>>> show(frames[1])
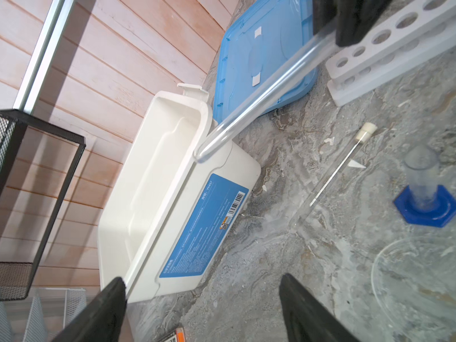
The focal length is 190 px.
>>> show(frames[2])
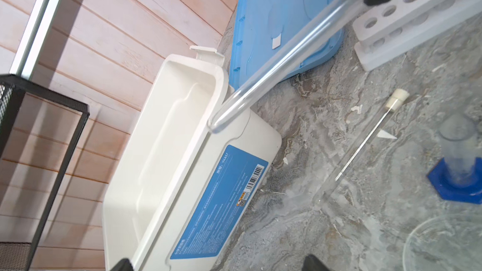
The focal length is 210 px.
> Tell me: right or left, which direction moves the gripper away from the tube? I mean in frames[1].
Left.
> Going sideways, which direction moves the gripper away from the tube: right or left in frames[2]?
Left.
